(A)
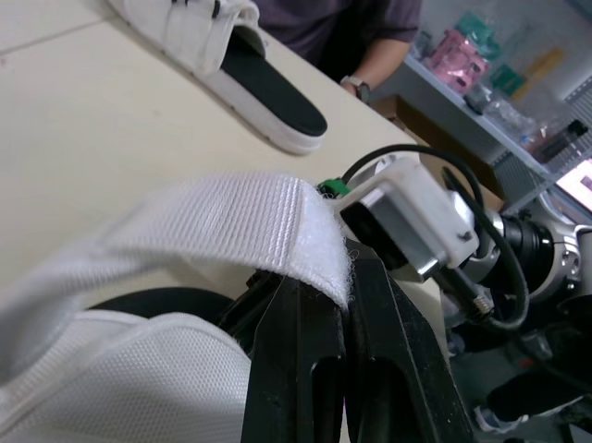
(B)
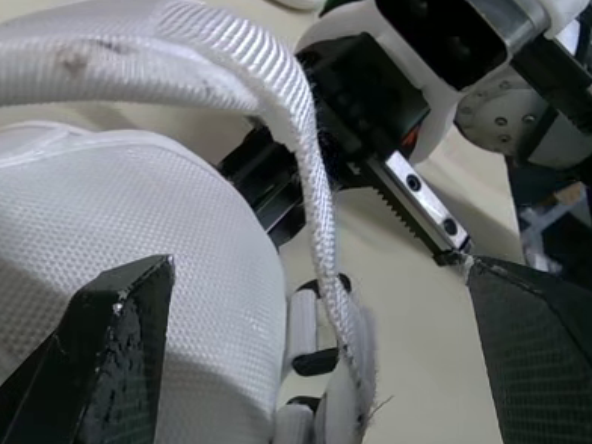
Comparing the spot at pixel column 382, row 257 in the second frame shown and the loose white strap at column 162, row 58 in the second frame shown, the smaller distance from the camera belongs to the loose white strap at column 162, row 58 in the second frame shown.
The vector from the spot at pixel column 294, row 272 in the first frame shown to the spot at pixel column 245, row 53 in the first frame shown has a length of thirty-six centimetres.
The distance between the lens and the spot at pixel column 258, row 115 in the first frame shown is thirty-four centimetres.
